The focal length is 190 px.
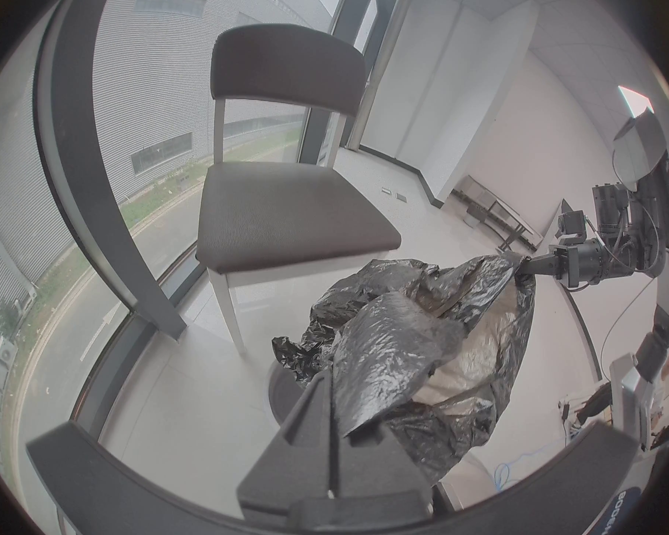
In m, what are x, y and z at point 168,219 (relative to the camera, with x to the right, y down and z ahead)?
(-0.538, -0.159, 0.488)

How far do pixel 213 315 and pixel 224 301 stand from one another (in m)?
0.352

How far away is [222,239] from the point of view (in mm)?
241

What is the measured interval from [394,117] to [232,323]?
3.334m

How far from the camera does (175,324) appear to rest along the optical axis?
1.514ft

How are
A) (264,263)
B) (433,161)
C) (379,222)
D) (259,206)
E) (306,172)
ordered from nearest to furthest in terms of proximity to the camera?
(264,263)
(259,206)
(379,222)
(306,172)
(433,161)

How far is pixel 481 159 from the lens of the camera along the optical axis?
2.279 meters

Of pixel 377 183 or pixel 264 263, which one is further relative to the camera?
pixel 377 183

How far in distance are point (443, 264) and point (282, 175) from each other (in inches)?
48.89

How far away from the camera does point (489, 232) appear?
7.482 feet

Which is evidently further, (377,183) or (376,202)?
(377,183)

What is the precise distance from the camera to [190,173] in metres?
0.504

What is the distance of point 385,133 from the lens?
259.7 cm

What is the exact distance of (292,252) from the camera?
0.273 metres

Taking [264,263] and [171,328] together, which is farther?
[171,328]

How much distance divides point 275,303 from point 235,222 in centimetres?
47.0

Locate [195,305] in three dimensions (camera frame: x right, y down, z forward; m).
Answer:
(-0.492, 0.132, 0.577)

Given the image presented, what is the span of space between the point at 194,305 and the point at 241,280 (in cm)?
45.5

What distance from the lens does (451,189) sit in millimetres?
1884

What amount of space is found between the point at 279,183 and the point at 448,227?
187.4cm

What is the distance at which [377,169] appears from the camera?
2306 mm

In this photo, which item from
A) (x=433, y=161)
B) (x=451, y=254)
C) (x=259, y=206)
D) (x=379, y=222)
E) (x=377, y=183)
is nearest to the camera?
(x=259, y=206)

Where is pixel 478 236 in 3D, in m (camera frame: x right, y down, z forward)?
(1.705, -0.370, 1.947)
